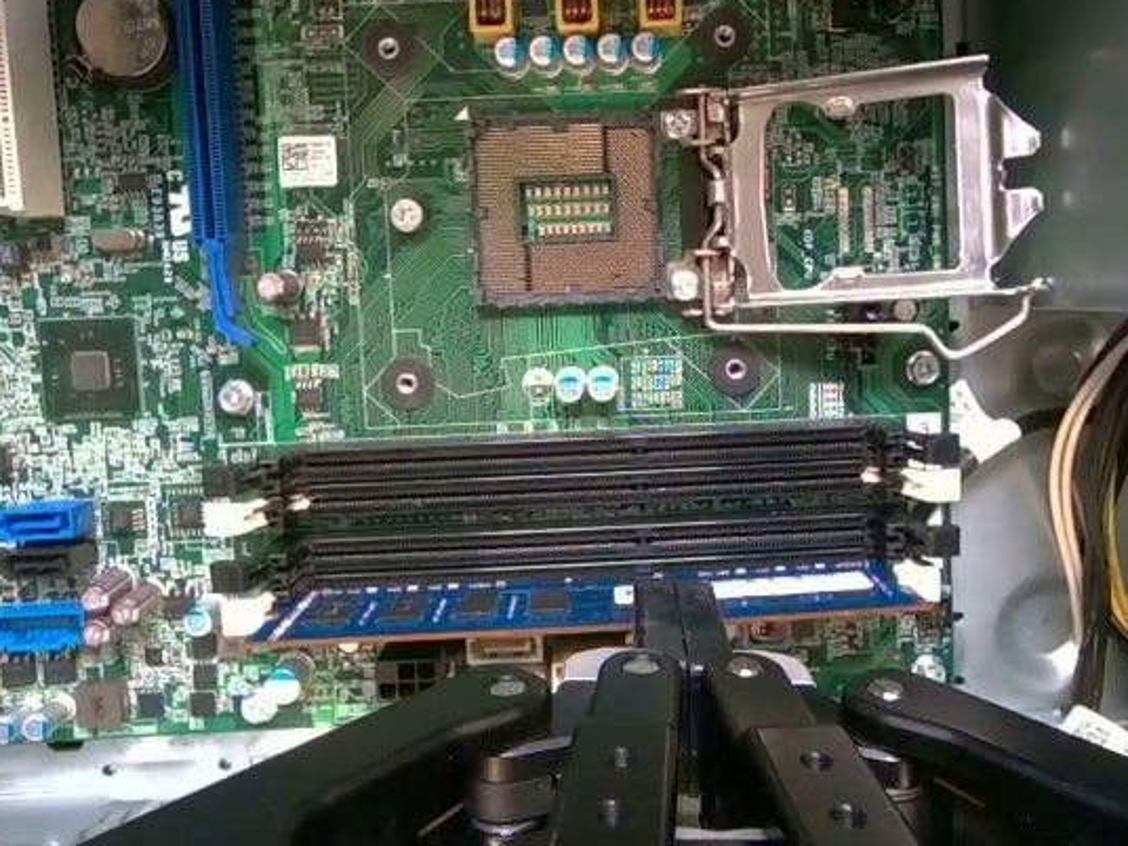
Q1. Estimate the distance between the camera and the motherboard @ (363, 318). [meters]
A1. Around 0.189 meters

Q2. Give me the direct distance from the ram @ (447, 605) to the open processor socket @ (560, 213). [meters]
A2. Around 0.089 meters

Q3. Width across the open processor socket @ (560, 213), please. [meters]
A3. Around 0.040 meters

